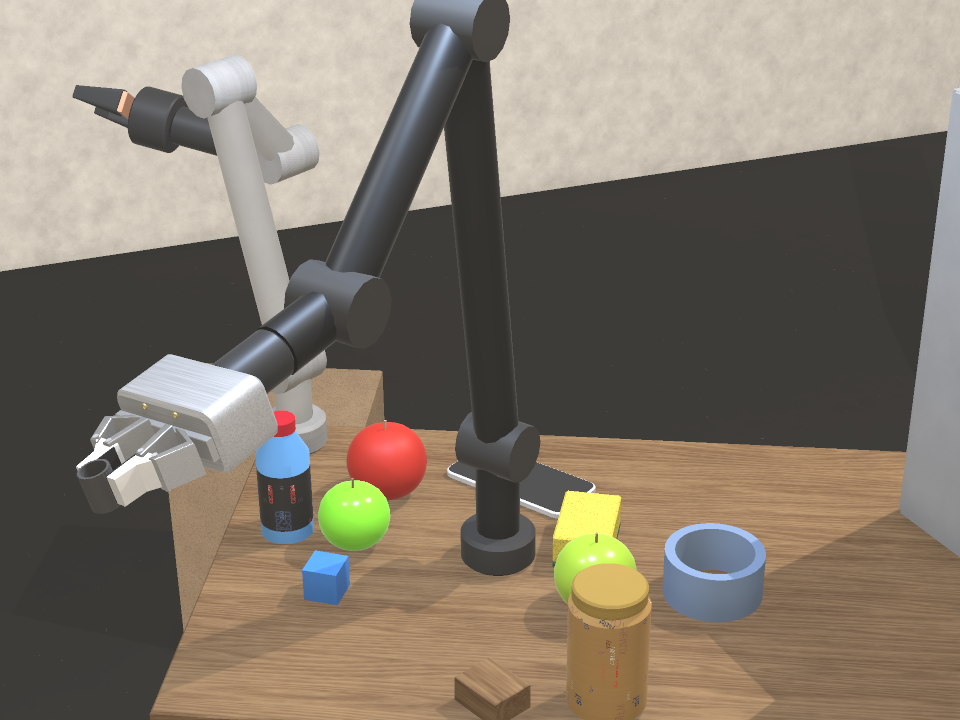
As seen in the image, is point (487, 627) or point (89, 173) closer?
point (487, 627)

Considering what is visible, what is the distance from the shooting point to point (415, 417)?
3862mm

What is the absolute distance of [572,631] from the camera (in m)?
1.467

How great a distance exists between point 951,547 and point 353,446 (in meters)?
0.612

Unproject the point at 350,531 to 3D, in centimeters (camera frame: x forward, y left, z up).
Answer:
(169.6, 12.7, -16.8)

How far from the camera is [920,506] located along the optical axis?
5.759ft

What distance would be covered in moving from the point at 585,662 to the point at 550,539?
29.4 cm

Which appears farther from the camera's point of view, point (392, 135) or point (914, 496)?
point (914, 496)

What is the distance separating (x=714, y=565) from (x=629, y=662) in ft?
0.866

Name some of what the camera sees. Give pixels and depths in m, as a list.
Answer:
- bottle (285, 484): 1.712 m

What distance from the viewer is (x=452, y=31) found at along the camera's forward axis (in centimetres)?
139.1

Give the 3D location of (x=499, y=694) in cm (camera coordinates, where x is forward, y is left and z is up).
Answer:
(149.3, -1.7, -28.9)

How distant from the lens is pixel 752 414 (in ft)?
12.677

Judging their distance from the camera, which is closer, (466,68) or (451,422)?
(466,68)

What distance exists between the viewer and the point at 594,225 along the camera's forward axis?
15.718 ft

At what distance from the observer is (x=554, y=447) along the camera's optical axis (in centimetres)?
190.8

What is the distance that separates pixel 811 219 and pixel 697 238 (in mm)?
353

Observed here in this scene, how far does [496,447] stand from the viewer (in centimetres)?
163.1
